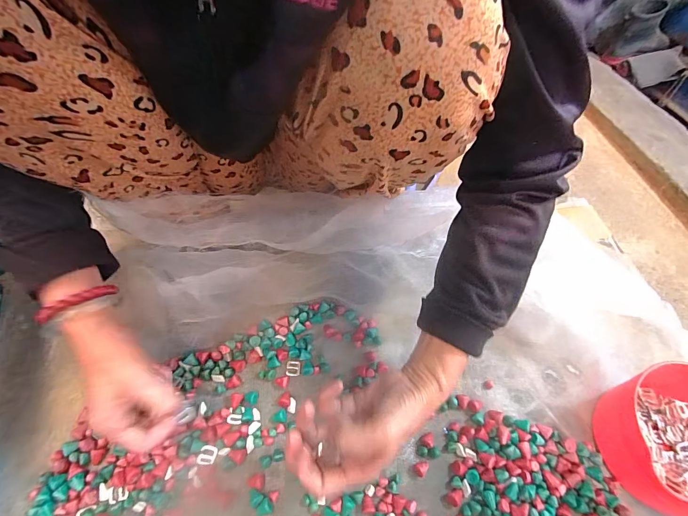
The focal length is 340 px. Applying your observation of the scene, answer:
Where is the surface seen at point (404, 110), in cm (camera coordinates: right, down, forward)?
(3.0, -7.1, 16.4)

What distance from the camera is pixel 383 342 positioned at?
45.2cm

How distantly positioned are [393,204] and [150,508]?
0.420 meters

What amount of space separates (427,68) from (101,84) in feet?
0.540

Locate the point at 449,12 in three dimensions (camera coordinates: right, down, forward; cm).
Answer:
(4.3, -9.9, 13.7)

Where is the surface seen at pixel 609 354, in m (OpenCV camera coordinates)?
(0.345, 0.126, 0.441)

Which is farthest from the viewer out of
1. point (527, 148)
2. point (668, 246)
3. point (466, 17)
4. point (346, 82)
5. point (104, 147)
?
point (668, 246)

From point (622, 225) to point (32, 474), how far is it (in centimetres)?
111.9

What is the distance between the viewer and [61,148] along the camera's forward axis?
0.202 meters

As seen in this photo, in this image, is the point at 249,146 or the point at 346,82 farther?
the point at 249,146

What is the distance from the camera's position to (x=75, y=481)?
1.100 feet

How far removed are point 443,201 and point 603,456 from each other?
340 millimetres

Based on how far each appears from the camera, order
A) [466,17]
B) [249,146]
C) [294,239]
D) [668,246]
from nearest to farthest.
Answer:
[466,17]
[249,146]
[294,239]
[668,246]

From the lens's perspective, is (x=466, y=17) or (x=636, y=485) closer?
(x=466, y=17)

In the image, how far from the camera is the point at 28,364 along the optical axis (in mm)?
398

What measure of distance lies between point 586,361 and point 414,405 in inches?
12.40

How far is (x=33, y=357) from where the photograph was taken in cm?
40.3

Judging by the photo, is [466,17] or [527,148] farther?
[527,148]

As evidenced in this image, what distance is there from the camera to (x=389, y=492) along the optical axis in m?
0.360

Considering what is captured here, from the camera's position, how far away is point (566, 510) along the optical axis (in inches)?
13.94

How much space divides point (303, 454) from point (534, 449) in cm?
28.3

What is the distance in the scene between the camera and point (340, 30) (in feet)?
0.485

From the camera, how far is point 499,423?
1.303ft
